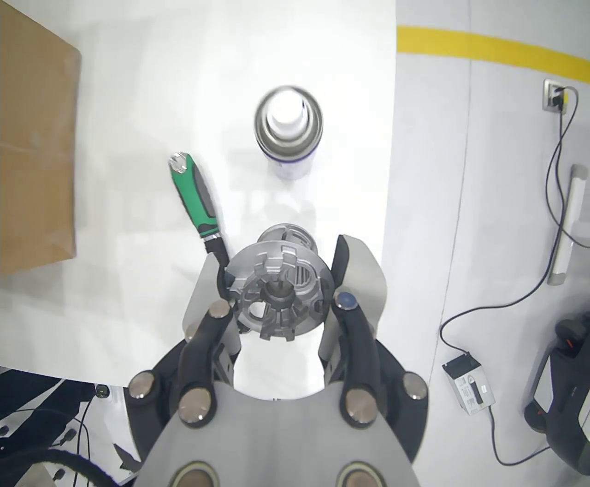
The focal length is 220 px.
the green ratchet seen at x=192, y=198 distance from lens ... 22 cm
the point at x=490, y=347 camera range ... 89 cm
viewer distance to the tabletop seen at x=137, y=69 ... 23 cm
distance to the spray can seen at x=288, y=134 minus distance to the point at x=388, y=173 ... -10 cm
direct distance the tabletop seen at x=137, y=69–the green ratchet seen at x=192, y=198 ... 16 cm
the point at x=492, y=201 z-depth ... 81 cm
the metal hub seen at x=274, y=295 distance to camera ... 11 cm
